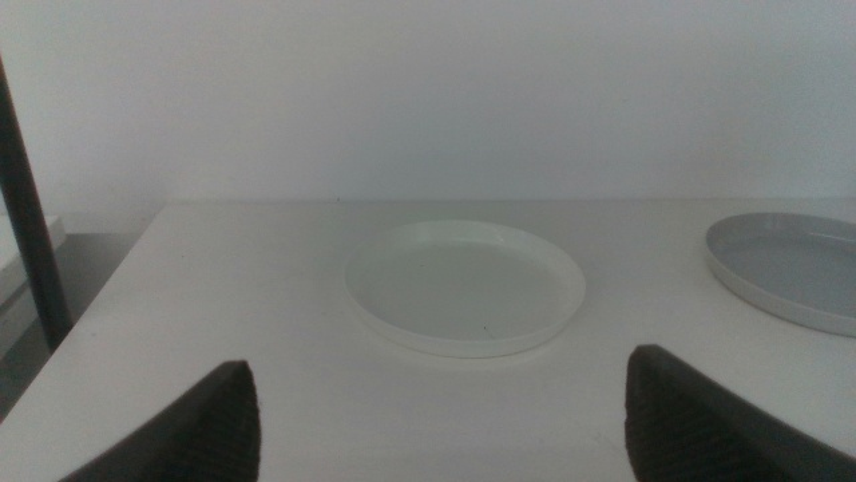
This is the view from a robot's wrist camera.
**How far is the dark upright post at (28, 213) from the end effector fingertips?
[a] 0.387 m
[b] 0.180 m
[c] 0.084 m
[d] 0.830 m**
a

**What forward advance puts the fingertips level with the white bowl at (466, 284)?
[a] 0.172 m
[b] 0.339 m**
b

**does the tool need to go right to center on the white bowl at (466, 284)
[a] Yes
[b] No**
a

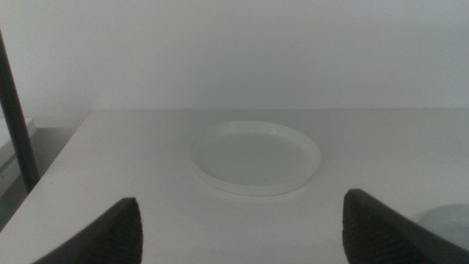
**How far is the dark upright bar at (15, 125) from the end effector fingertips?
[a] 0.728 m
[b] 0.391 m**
b

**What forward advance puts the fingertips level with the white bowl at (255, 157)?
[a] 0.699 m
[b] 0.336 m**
b

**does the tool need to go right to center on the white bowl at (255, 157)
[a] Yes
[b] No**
a

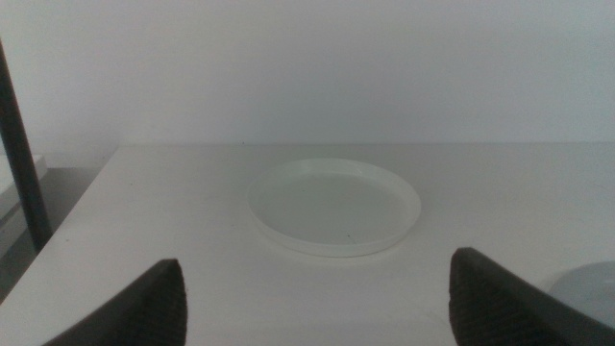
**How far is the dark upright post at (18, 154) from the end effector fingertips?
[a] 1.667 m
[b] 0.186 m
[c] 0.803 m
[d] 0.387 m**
d

